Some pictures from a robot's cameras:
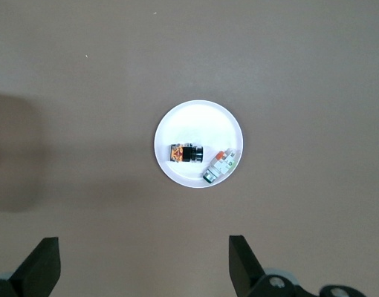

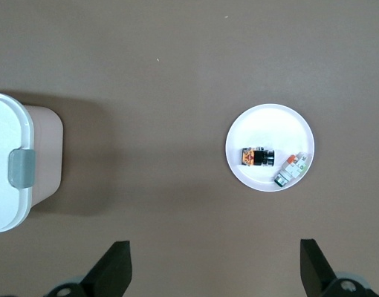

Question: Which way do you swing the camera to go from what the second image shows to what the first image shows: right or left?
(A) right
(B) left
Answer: (A)

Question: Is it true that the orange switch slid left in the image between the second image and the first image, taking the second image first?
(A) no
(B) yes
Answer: (B)

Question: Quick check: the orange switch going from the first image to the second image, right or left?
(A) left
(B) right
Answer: (B)

